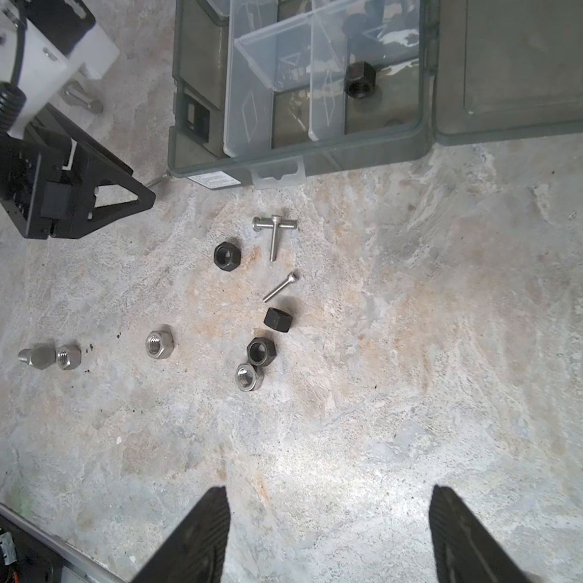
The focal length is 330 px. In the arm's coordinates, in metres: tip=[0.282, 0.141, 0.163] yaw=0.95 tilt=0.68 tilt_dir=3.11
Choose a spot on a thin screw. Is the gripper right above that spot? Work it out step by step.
Thin screw: at (292, 277)
Going straight down, the gripper lands at: (412, 410)
Error right in the picture ≈ -0.090 m
Error up in the picture ≈ 0.094 m
Picture right, in the arm's axes = (cos(yaw), sin(yaw)) = (cos(0.95), sin(0.95)) = (0.582, 0.813)
Picture up, in the arm's axes = (-sin(yaw), cos(yaw)) = (-0.813, 0.582)
Move = error right * picture right + error up * picture up = -0.090 * (0.582, 0.813) + 0.094 * (-0.813, 0.582) = (-0.129, -0.018) m
Goal = tip + move = (0.282, 0.141) + (-0.129, -0.018) = (0.153, 0.123) m
Length of the move = sqrt((-0.129)^2 + (-0.018)^2) = 0.130 m
Lined up (within 0.02 m)? 0.130 >= 0.02, so no
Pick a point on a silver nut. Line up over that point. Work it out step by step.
Silver nut: at (158, 345)
Going straight down, the gripper lands at: (412, 410)
Error right in the picture ≈ -0.242 m
Error up in the picture ≈ 0.045 m
Picture right, in the arm's axes = (cos(yaw), sin(yaw)) = (cos(0.95), sin(0.95)) = (0.582, 0.813)
Picture up, in the arm's axes = (-sin(yaw), cos(yaw)) = (-0.813, 0.582)
Move = error right * picture right + error up * picture up = -0.242 * (0.582, 0.813) + 0.045 * (-0.813, 0.582) = (-0.177, -0.171) m
Goal = tip + move = (0.282, 0.141) + (-0.177, -0.171) = (0.105, -0.030) m
Length of the move = sqrt((-0.177)^2 + (-0.171)^2) = 0.246 m
Lined up before the move (within 0.02 m)? 0.246 >= 0.02, so no
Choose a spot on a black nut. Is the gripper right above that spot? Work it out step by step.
Black nut: at (260, 350)
Going straight down, the gripper lands at: (412, 410)
Error right in the picture ≈ -0.125 m
Error up in the picture ≈ 0.039 m
Picture right, in the arm's axes = (cos(yaw), sin(yaw)) = (cos(0.95), sin(0.95)) = (0.582, 0.813)
Picture up, in the arm's axes = (-sin(yaw), cos(yaw)) = (-0.813, 0.582)
Move = error right * picture right + error up * picture up = -0.125 * (0.582, 0.813) + 0.039 * (-0.813, 0.582) = (-0.104, -0.079) m
Goal = tip + move = (0.282, 0.141) + (-0.104, -0.079) = (0.178, 0.062) m
Length of the move = sqrt((-0.104)^2 + (-0.079)^2) = 0.131 m
Lined up (within 0.02 m)? 0.131 >= 0.02, so no
